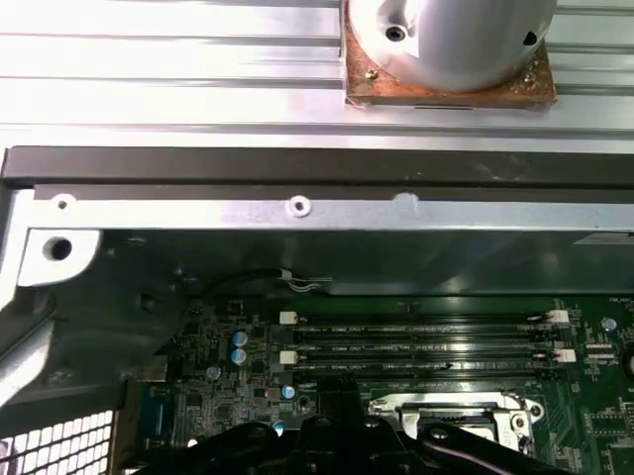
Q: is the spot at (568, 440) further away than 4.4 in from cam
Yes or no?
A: Yes
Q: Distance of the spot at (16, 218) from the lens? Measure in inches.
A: About 3.3 in
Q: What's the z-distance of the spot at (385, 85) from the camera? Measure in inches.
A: About 11.3 in
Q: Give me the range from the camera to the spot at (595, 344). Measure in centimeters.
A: About 22.5 cm
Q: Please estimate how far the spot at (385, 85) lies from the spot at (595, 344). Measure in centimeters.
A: About 21.5 cm
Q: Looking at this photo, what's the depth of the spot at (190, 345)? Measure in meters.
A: About 0.217 m
